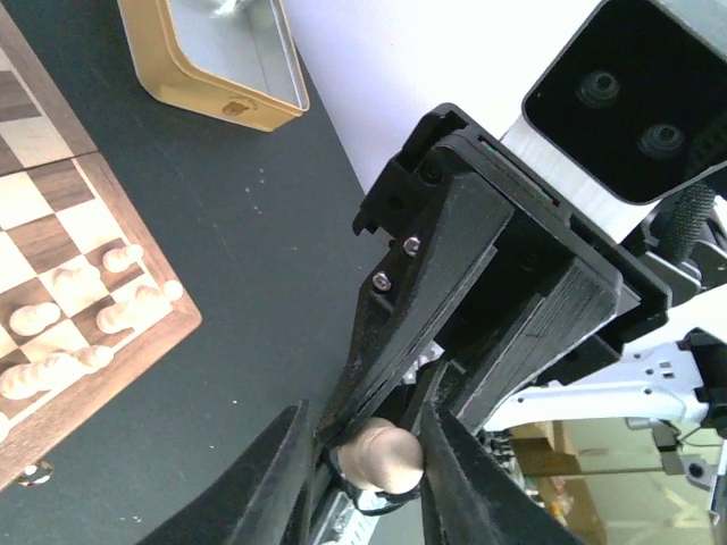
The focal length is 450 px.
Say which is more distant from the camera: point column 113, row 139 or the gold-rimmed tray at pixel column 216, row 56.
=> the gold-rimmed tray at pixel column 216, row 56
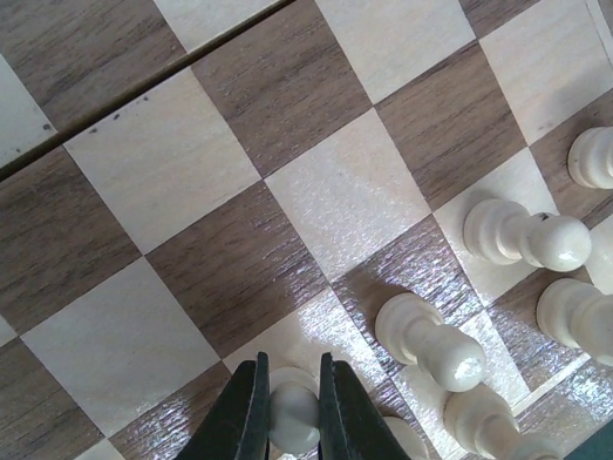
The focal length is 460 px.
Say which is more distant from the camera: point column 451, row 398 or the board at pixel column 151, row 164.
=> point column 451, row 398
